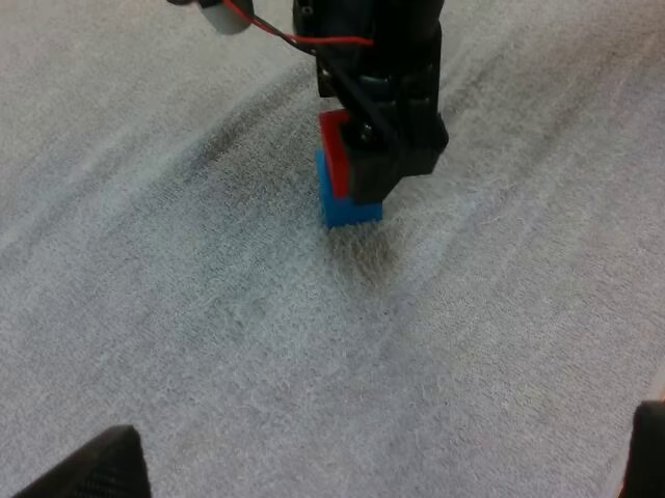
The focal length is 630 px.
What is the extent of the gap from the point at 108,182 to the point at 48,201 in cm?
4.3

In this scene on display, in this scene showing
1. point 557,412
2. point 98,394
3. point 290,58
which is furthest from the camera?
point 290,58

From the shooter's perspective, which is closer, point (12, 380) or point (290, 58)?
point (12, 380)

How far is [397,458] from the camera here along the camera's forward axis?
0.343 m

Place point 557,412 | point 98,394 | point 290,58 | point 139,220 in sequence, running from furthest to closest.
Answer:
point 290,58 → point 139,220 → point 98,394 → point 557,412

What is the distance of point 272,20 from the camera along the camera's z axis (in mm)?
490

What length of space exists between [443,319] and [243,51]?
0.258 m

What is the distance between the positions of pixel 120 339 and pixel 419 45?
0.248 m

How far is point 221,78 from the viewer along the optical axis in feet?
1.547

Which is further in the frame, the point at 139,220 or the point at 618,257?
the point at 139,220

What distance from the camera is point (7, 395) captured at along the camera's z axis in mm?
385

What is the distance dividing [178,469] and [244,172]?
0.195 metres

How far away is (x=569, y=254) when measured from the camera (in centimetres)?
38.0

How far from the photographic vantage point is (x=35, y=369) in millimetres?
389

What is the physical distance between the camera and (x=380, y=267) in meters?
0.392

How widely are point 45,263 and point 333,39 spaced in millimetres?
251

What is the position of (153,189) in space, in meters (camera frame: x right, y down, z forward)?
(-0.132, -0.049, 0.436)

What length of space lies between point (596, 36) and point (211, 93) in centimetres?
27.7

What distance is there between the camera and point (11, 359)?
0.394 m

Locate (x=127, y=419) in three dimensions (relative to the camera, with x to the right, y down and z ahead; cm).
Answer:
(-12.7, 9.3, 37.0)

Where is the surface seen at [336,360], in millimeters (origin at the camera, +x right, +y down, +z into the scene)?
(-6, 59, 370)

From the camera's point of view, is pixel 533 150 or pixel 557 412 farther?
pixel 533 150

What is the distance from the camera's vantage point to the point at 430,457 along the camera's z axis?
341mm
